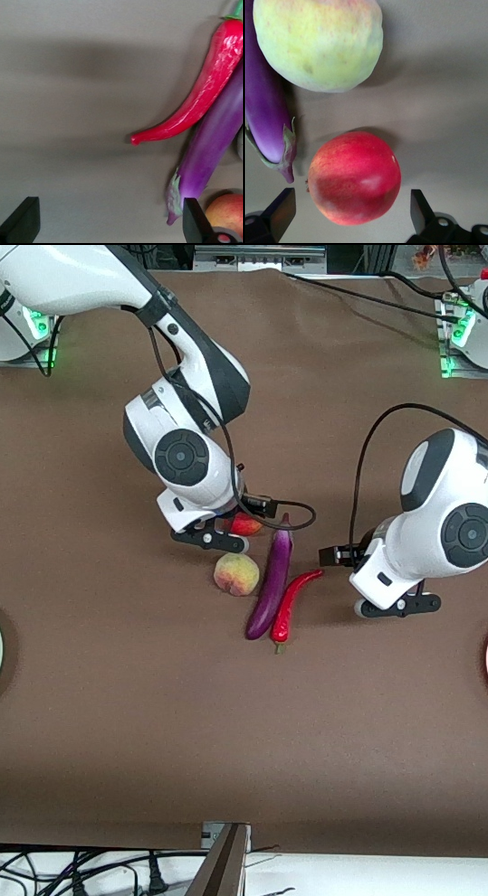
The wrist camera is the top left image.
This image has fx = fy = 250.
Question: Along the gripper's forward direction, how far do the fingertips have left to the chili at (195, 91)?
Answer: About 3.4 inches along the axis.

Question: need to line the fingers up with the chili at (195, 91), which way, left or right?
Answer: From what I can see, right.

Question: How big a vertical shift, in the gripper frame, aims the gripper at the chili at (195, 91)?
Answer: You need 2.9 inches up.

